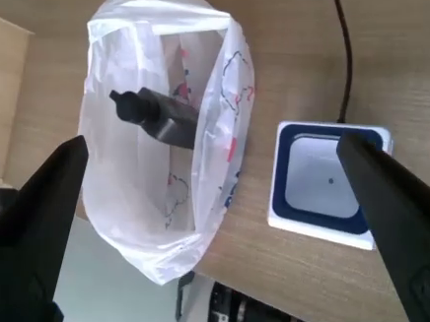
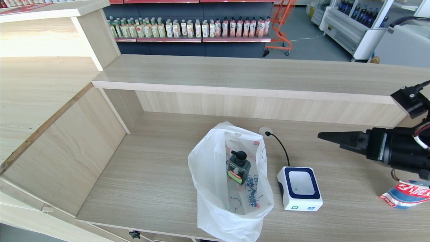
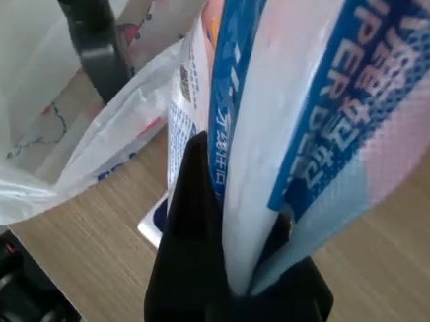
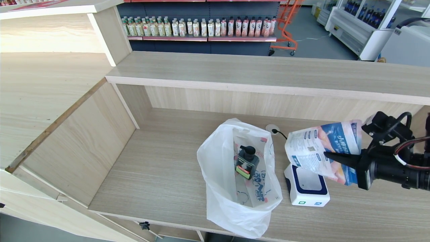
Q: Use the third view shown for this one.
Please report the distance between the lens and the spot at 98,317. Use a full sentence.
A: Along the camera's viewing axis, the spot at 98,317 is 26.8 centimetres out.
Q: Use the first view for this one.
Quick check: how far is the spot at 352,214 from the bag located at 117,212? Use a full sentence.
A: The segment joining the spot at 352,214 and the bag located at 117,212 has a length of 27.4 centimetres.
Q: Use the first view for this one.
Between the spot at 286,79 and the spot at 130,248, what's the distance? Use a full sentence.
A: The actual distance between the spot at 286,79 and the spot at 130,248 is close to 26.3 centimetres.
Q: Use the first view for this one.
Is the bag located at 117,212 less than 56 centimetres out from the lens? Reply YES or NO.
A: YES
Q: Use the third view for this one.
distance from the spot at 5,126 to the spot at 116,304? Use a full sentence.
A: The distance of the spot at 5,126 from the spot at 116,304 is about 19.4 centimetres.
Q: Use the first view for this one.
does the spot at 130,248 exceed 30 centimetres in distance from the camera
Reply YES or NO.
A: YES
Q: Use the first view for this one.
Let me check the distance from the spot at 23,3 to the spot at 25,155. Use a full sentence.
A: The vector from the spot at 23,3 to the spot at 25,155 has a length of 30.5 centimetres.
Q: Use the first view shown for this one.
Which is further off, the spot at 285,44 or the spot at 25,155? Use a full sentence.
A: Looking at the spot at 285,44 and the spot at 25,155, the one further back is the spot at 25,155.
